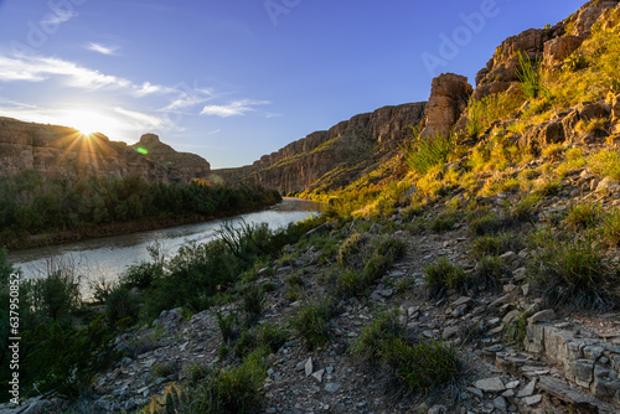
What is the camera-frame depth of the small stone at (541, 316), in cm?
245.3
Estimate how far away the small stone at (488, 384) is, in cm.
216.6
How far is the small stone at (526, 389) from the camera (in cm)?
201.5
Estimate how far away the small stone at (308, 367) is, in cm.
313.3
